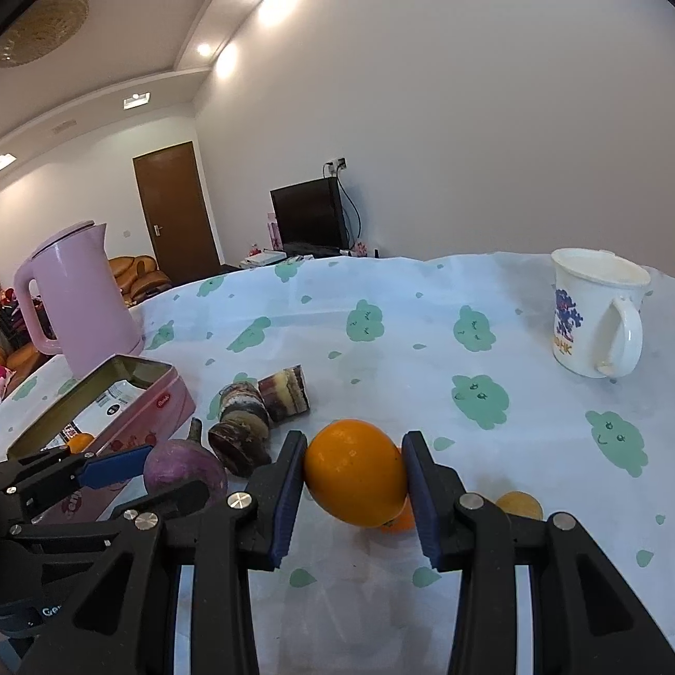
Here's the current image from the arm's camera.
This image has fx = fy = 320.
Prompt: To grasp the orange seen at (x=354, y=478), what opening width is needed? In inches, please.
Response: 1.4 inches

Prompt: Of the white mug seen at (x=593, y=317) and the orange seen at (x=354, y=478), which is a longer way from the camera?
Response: the white mug

